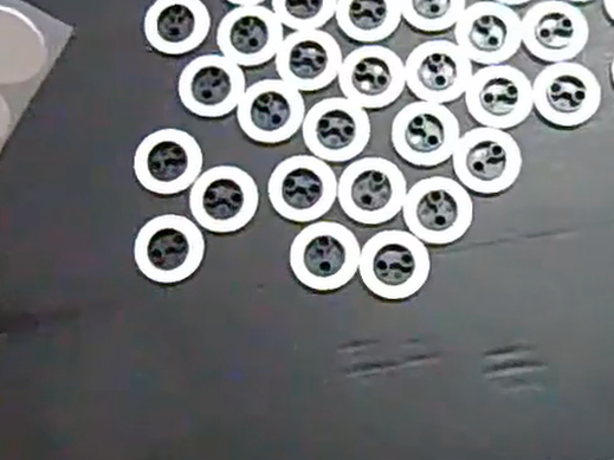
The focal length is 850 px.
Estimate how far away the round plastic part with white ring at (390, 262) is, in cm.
35.4
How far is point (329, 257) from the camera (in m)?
0.354
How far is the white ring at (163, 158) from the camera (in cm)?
36.9
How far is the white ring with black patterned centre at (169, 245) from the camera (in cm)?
36.0
